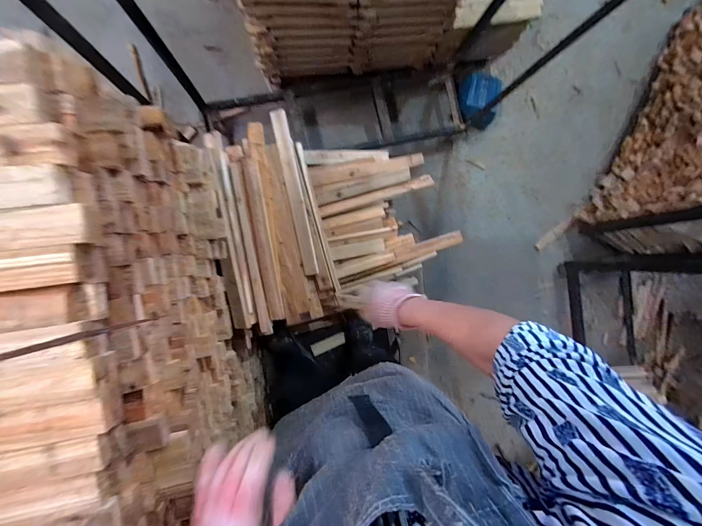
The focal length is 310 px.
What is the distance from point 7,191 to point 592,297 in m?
2.998

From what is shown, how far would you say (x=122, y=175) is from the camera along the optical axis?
0.416 m

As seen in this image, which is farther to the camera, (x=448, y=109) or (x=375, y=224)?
(x=448, y=109)

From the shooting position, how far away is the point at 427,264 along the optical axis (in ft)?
7.455

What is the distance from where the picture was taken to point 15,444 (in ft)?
1.103

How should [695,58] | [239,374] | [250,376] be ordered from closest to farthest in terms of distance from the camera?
[239,374] → [250,376] → [695,58]

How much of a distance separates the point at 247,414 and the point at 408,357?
0.987 metres

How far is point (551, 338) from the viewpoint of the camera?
0.987 feet

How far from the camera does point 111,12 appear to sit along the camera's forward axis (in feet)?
5.599

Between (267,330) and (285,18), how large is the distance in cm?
154.2

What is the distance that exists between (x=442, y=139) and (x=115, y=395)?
2.241 meters

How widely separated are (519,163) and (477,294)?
1.027 meters

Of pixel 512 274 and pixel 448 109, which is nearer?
pixel 448 109

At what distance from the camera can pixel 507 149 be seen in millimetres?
2207

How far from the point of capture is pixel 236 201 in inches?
34.40

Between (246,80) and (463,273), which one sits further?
(463,273)

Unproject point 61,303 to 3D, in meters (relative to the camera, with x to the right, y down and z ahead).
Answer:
(-0.313, 0.044, 0.331)

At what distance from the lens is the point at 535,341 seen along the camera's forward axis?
0.301m

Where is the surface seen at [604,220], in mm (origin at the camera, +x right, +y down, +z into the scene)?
(1697, -286, 2039)

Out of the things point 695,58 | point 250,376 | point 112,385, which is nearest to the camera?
point 112,385

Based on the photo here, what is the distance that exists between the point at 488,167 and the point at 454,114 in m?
0.442

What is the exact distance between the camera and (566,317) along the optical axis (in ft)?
7.656

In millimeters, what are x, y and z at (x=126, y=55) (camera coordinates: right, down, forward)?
(-1366, -1264, 1864)
